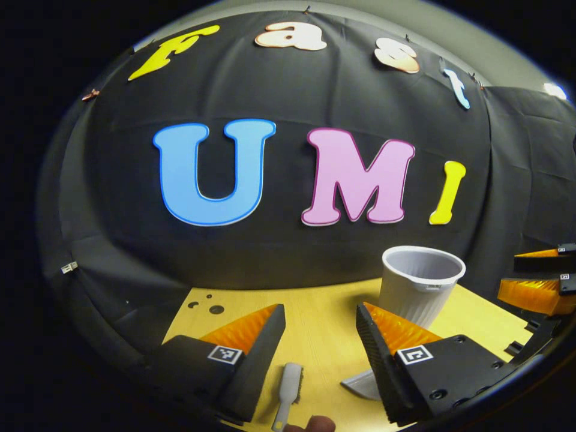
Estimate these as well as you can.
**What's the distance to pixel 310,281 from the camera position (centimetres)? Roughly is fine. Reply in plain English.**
Pixel 310,281 is at a depth of 60 centimetres.

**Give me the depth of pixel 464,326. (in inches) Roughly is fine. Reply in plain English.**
From the viewpoint of this photo, pixel 464,326 is 11 inches away.

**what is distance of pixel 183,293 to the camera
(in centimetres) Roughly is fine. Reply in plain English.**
The camera sees pixel 183,293 at a depth of 58 centimetres.

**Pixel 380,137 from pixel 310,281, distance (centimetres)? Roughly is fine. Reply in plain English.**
A string stretched from pixel 380,137 to pixel 310,281 would measure 55 centimetres.

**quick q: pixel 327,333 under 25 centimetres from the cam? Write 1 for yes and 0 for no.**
0

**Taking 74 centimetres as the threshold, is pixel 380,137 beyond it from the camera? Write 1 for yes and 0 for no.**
0

